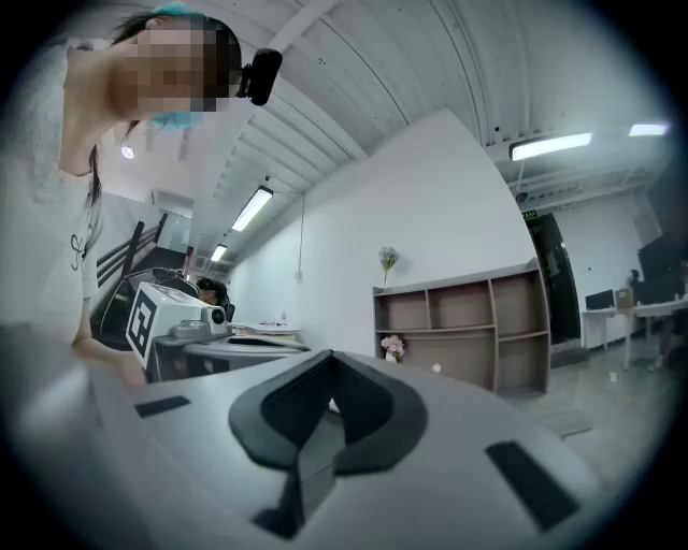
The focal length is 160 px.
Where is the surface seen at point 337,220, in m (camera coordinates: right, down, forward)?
(-0.014, -0.544, 1.562)

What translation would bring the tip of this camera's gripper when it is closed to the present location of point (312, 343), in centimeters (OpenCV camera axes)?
(-24.2, 59.6, 136.6)

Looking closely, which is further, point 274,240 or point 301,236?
point 274,240

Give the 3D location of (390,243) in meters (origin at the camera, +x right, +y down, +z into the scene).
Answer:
(0.378, -0.232, 1.127)

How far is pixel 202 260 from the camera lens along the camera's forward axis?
3.845 m

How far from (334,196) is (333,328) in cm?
136.0

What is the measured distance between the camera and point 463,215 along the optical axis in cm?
81.2

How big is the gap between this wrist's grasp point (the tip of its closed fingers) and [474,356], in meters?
0.956

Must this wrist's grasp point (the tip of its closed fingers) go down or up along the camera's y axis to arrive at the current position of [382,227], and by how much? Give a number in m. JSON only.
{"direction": "up", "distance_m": 0.425}

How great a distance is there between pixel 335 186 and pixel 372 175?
1.591 ft

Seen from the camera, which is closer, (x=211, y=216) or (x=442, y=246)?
(x=442, y=246)

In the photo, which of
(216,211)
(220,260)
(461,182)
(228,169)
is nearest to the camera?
(461,182)

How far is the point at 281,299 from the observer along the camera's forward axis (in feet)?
6.550

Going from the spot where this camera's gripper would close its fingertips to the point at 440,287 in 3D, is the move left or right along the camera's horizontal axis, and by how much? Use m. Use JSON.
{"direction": "right", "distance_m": 0.513}

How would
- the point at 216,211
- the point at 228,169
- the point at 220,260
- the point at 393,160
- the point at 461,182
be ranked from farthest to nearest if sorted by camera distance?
the point at 220,260 → the point at 216,211 → the point at 228,169 → the point at 393,160 → the point at 461,182

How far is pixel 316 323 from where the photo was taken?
148.1cm

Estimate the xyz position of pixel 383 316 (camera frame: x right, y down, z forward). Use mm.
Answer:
(286, 262, 999)

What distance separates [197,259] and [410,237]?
528.0cm

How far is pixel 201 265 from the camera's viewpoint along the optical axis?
4081 mm

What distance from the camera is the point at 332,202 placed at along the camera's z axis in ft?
5.470

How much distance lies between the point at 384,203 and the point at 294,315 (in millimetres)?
1442

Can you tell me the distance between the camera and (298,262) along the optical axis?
187.6 cm

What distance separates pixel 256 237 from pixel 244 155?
1.925 metres

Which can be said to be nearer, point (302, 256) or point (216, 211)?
point (302, 256)

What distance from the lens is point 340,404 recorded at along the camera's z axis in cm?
9.4

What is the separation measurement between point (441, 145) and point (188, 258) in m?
4.605

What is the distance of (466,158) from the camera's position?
2.679 feet
